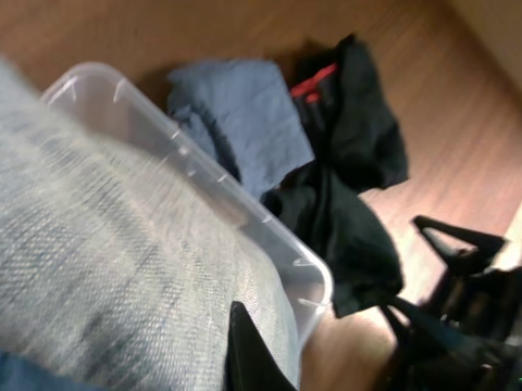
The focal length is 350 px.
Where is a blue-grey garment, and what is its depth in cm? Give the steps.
Location: (231, 108)
Endpoints: (202, 62), (285, 175)
Apparent size = √((285 − 202)² + (175 − 62)²) = 140 px
Actual size ≈ 15.6 cm
Distance = focal length × actual size / apparent size = 350 × 15.6 / 140 = 39.0 cm
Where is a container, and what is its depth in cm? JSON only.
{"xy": [94, 92], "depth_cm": 28.2}
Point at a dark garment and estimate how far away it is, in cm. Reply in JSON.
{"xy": [315, 204], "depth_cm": 42.5}
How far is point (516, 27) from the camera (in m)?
0.609
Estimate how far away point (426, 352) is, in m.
0.305
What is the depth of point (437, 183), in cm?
55.8
